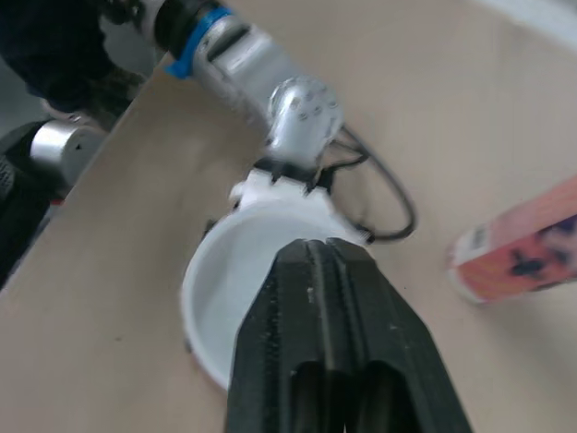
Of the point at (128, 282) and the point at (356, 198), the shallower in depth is the point at (128, 282).
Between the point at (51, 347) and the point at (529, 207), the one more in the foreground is the point at (51, 347).
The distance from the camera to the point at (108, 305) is 237mm.
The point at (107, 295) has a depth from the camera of 239mm.
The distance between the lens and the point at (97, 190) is 264mm.
